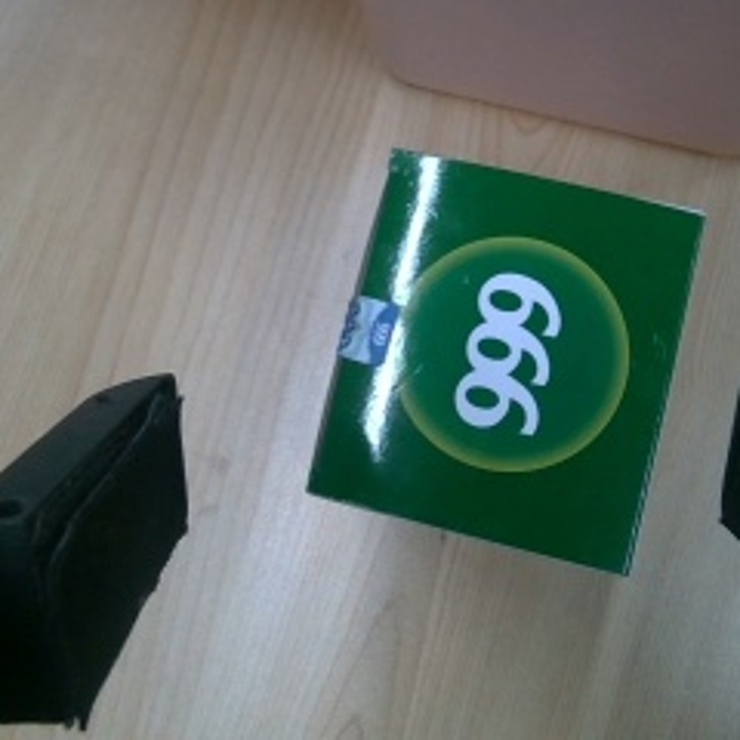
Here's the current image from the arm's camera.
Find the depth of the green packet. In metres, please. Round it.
0.15 meters.
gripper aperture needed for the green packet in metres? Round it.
0.07 meters
